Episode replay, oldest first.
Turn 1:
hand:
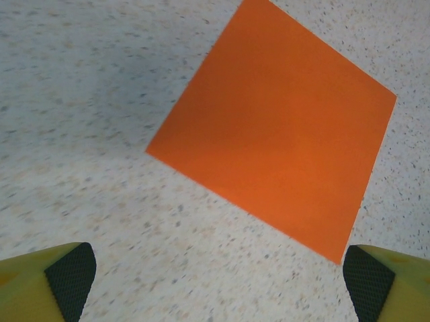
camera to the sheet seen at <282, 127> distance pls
Approximately 232 mm.
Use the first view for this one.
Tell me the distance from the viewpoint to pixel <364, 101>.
Roughly 264 mm.
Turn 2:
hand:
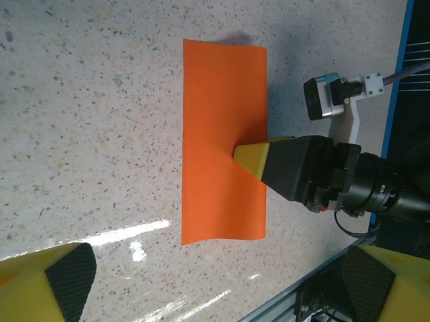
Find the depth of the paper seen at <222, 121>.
That's 251 mm.
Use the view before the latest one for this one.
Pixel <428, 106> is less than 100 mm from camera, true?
nope
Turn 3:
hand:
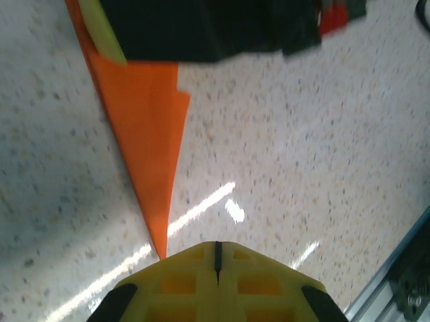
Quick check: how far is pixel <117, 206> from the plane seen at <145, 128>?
Approximately 41 mm.
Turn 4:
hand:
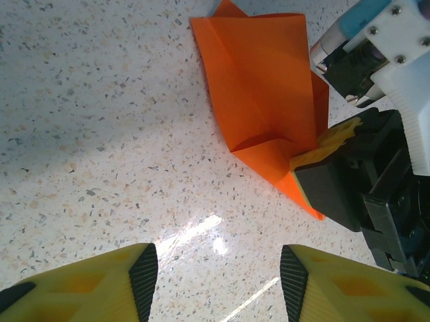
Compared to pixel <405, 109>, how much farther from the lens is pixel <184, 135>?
Approximately 71 mm.
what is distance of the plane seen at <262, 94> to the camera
Looks like 193 mm.
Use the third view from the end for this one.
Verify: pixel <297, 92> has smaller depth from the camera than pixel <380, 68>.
yep
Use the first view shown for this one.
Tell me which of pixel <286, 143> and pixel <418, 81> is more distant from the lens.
Pixel <418, 81>, I'd say.
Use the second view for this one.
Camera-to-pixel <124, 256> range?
About 215 mm from the camera.
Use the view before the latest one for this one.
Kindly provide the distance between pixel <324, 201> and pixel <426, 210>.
Close to 171 mm.
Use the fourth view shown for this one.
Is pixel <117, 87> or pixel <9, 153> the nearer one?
It's pixel <9, 153>.
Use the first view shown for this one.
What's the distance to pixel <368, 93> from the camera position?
Roughly 267 mm.
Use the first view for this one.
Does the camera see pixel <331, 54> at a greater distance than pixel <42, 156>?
yep
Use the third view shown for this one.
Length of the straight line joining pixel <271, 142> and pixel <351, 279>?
Around 151 mm, point to point.
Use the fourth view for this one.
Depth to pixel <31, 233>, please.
Roughly 140 mm.
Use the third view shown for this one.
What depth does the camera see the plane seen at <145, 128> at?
Approximately 132 mm.
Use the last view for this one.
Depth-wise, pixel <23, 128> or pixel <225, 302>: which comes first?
Pixel <23, 128>, I think.
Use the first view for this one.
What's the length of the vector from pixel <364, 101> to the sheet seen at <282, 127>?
Estimated: 103 mm.
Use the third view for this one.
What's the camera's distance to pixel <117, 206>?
It's about 129 mm away.
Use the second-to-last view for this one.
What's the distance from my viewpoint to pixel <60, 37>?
Around 112 mm.
